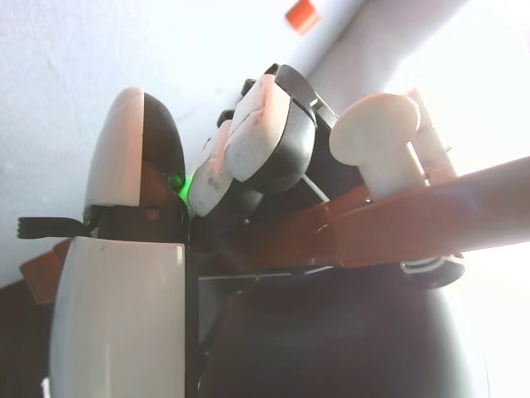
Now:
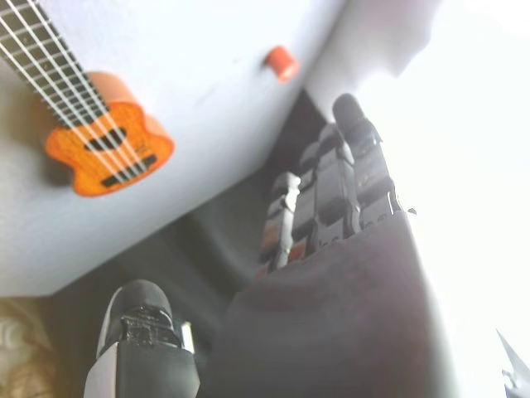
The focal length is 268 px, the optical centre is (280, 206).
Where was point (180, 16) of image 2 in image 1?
[189, 38]
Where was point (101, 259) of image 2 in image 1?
[9, 281]
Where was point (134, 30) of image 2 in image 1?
[147, 36]
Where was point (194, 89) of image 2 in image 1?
[178, 106]
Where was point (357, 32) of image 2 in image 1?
[320, 93]
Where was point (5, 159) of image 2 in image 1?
out of view
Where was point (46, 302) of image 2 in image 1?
out of view
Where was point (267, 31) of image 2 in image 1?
[252, 73]
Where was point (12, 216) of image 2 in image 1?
out of view
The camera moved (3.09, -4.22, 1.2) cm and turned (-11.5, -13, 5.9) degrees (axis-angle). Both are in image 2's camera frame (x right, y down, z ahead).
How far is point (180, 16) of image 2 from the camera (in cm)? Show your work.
Same point in image 1: (189, 38)
Lens distortion: small
Without the rotation = (189, 38) rotated by (11.5, 13, -5.9) degrees = (223, -26)
Shift in x = 223 - 180 = 43 px
Pixels from centre = 223 - 280 = -57 px
Depth = (focal length * move right - pixels from centre * move ahead) / shift = (268 * 3.09 - (-57) * 1.2) / 43 = (828.12 - (-68.4)) / 43 = 896.52 / 43 = 20.8 cm
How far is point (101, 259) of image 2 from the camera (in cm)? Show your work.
Same point in image 1: (9, 281)
Lens distortion: too large to triangulate
Estimated depth ≈ 58.6 cm
